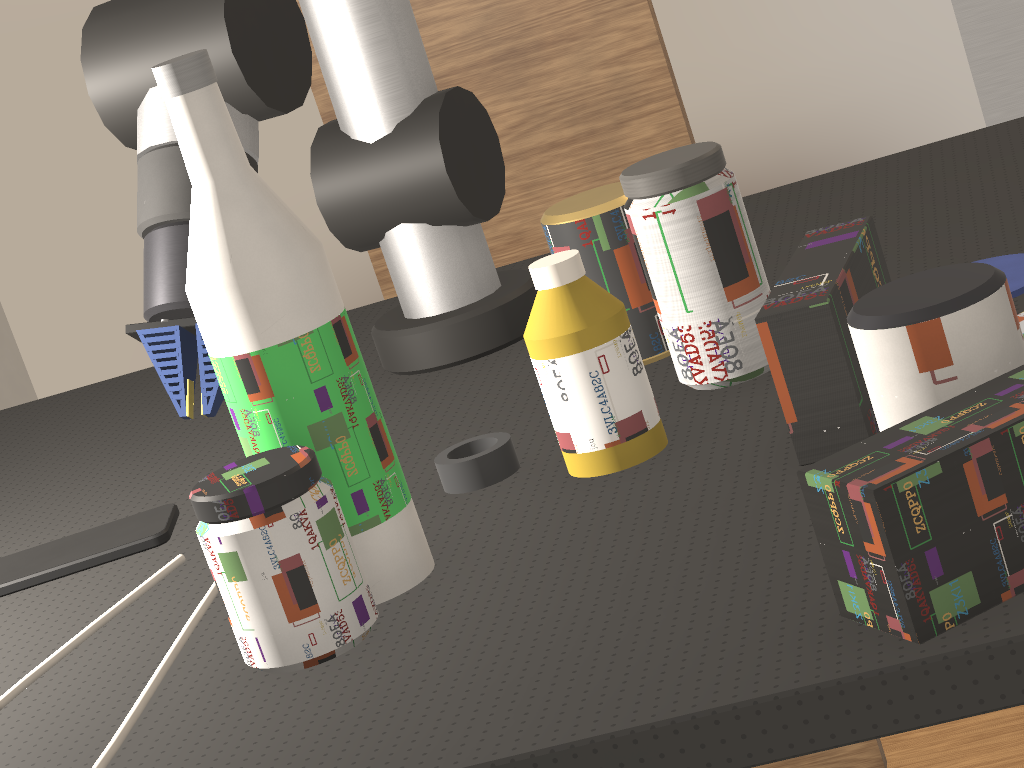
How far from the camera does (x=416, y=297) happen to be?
69.76 inches

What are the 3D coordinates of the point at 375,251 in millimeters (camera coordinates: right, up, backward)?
(-160, 155, -2847)

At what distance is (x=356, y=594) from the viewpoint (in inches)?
48.36

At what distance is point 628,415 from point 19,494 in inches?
24.44

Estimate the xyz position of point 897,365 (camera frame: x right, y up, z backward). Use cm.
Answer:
(17.2, 0.8, -108.2)

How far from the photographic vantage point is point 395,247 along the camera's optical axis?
5.789 feet

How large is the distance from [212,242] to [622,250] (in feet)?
1.260

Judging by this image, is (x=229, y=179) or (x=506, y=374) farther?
(x=506, y=374)

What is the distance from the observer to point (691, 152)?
1.459 m

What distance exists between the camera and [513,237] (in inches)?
110.92

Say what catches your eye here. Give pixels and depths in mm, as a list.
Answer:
- bottle (590,371): 1361 mm

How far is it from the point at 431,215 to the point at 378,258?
43.79 inches

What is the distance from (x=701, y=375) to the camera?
1.468 meters

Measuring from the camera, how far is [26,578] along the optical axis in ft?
5.060

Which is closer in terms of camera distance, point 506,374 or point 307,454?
point 307,454

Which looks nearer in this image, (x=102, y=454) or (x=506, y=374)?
(x=506, y=374)

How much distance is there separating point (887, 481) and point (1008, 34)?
2.222 m

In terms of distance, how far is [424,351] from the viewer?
1.752 meters
